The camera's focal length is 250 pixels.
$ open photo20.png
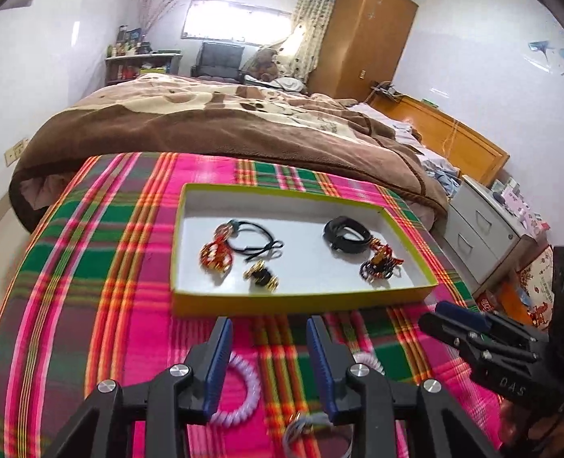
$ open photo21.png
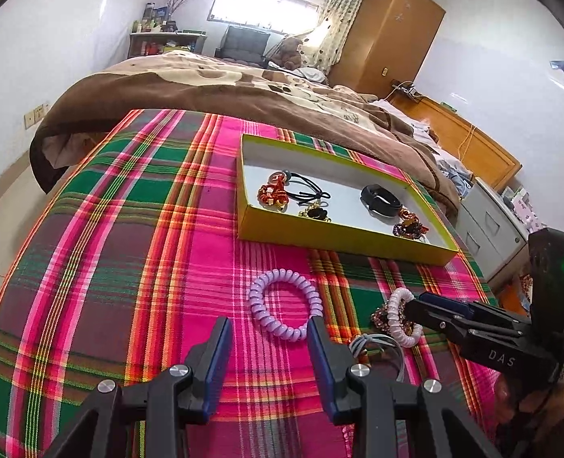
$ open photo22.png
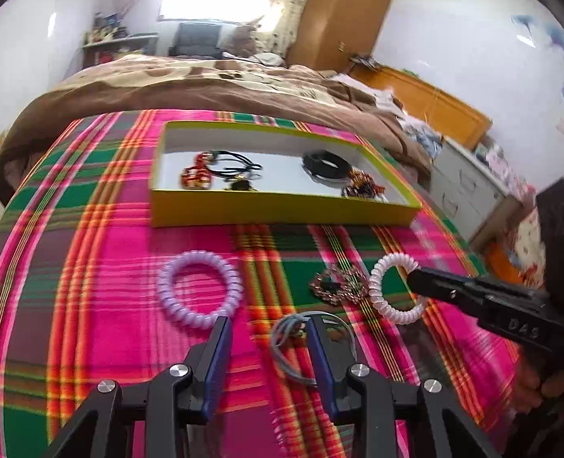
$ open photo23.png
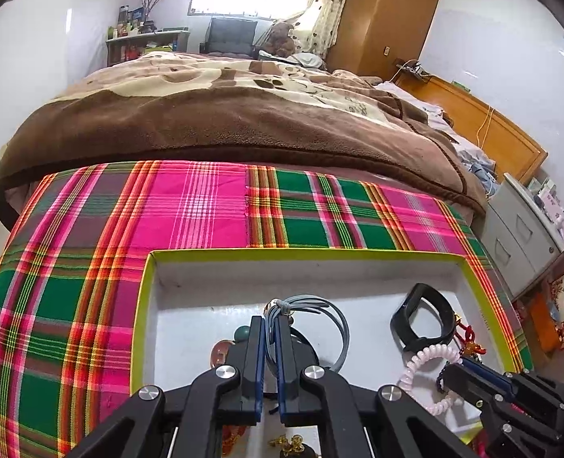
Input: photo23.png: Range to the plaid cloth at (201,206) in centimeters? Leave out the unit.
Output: 21.3
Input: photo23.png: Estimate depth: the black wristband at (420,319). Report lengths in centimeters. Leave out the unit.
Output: 17.7
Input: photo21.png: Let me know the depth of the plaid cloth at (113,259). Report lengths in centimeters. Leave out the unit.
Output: 14.4
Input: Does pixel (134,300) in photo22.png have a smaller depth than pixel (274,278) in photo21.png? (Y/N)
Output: Y.
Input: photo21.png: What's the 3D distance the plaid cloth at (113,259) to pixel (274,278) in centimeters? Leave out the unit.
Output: 11.8
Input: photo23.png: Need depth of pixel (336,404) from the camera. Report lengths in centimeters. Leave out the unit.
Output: 5.8
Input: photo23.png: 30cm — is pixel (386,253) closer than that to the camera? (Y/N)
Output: Y.
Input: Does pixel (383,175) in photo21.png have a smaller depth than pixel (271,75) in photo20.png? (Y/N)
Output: Y.
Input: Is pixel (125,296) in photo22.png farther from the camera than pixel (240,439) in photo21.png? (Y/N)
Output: Y.
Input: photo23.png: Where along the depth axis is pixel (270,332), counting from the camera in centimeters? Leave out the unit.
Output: 10.8
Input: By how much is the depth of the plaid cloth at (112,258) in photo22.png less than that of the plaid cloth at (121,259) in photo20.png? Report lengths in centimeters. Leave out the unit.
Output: 5.5
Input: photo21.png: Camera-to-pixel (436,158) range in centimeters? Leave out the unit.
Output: 120.1
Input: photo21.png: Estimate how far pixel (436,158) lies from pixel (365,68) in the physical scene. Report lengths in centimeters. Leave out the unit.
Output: 128.0
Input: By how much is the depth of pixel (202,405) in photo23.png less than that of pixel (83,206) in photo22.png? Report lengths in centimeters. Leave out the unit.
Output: 10.9
